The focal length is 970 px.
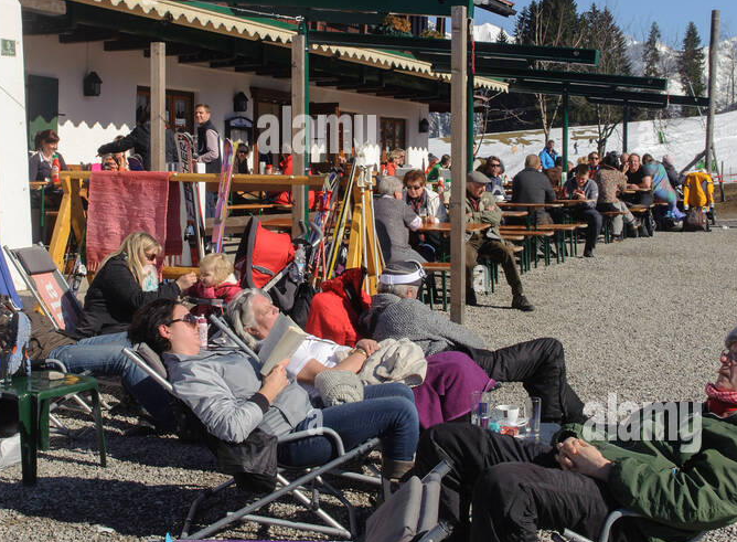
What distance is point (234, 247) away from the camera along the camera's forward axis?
12771 mm

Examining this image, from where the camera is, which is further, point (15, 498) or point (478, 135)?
point (478, 135)

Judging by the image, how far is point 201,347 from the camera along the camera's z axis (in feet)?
15.8

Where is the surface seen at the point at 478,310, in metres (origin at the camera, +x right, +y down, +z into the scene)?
(1.06, 0.37, 9.55)

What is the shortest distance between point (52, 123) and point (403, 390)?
8.54 metres

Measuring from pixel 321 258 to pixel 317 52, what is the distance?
7.59m

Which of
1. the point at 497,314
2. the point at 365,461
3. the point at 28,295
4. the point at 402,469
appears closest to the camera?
the point at 402,469

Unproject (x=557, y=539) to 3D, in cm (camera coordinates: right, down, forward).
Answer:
(77, 109, 415)

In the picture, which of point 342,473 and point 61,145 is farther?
point 61,145

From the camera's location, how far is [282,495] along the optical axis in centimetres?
397

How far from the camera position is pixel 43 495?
15.3ft

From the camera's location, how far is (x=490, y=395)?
6309 mm

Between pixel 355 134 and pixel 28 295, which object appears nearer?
pixel 28 295

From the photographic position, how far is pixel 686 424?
3459mm

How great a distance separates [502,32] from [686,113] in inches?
734

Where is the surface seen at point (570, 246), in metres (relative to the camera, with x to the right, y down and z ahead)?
(3.00, -0.38, 14.63)

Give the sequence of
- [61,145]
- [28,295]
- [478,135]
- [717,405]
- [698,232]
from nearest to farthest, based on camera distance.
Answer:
[717,405] → [28,295] → [61,145] → [698,232] → [478,135]

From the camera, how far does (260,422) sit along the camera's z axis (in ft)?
13.1

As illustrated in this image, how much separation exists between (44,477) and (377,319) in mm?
1864

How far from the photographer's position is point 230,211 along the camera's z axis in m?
12.6

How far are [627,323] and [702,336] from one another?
0.71 meters

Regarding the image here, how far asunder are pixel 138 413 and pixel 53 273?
1471 mm

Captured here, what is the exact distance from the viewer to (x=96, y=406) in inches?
198
